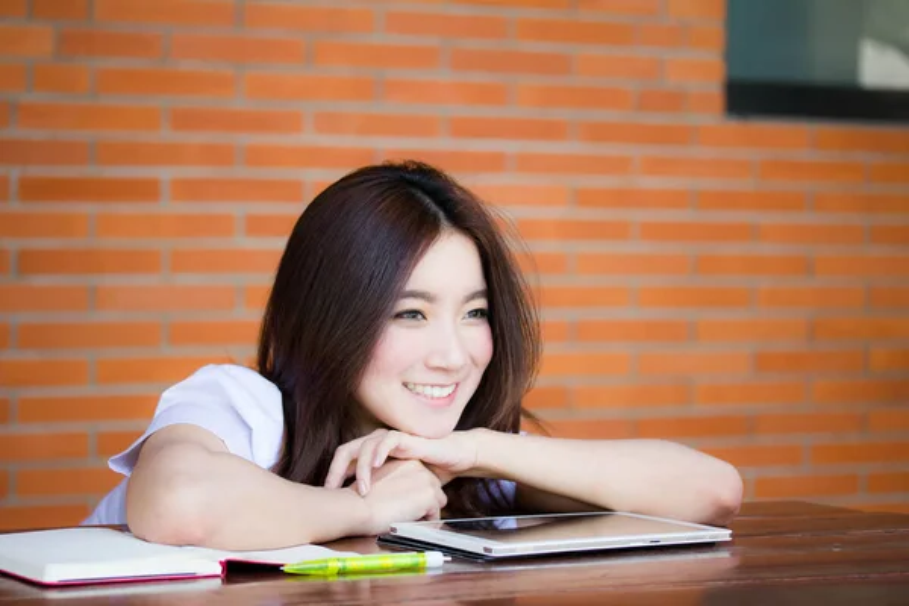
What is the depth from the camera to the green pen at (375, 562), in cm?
211.8
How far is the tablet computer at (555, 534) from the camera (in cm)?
246.1
